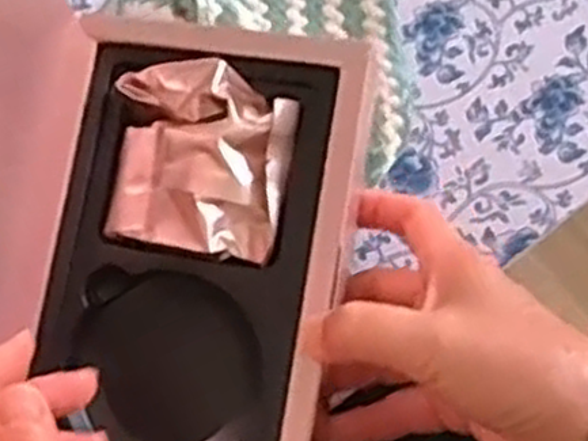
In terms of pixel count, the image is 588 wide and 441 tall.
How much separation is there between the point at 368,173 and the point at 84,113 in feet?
0.397

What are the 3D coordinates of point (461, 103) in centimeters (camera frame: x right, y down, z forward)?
(7.2, -5.2, 44.1)

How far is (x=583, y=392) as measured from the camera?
0.320 m

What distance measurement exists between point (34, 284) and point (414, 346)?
14.3 centimetres

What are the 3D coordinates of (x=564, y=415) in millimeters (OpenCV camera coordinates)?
(82, 60, 320)

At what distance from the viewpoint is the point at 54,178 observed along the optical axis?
0.378 metres

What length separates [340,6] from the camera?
1.446 ft

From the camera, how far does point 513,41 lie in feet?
1.467

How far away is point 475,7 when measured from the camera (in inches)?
17.72

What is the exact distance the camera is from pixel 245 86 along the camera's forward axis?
381 mm

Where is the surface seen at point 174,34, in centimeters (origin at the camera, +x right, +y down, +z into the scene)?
(-4.8, -7.4, 38.5)

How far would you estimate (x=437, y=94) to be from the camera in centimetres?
44.1

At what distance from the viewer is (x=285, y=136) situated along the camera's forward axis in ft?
1.224

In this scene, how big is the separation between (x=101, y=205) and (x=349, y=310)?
0.360 ft

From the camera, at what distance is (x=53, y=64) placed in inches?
15.13
